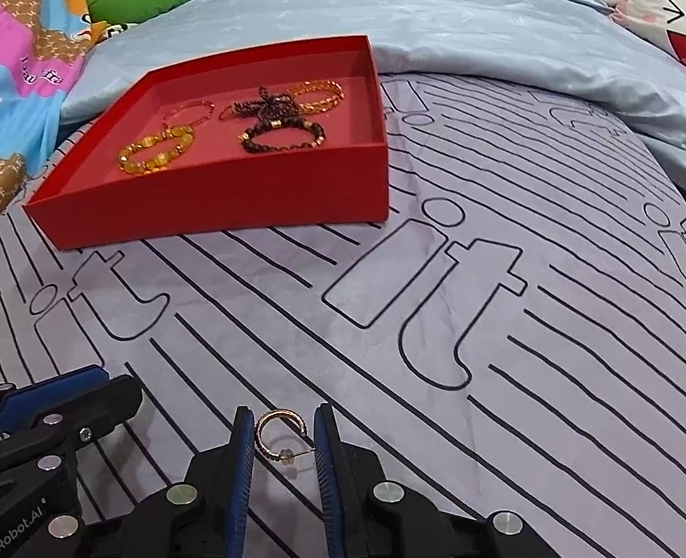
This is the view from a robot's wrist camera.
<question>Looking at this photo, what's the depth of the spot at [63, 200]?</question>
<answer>around 19.8 centimeters</answer>
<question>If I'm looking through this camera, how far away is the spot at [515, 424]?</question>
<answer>around 14.2 centimeters</answer>
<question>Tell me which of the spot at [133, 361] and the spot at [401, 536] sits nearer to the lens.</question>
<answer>the spot at [401, 536]</answer>
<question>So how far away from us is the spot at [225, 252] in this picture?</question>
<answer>around 21.6 centimeters</answer>
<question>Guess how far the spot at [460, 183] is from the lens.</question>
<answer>around 24.2 centimeters</answer>
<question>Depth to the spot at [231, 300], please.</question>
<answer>around 19.4 centimeters</answer>
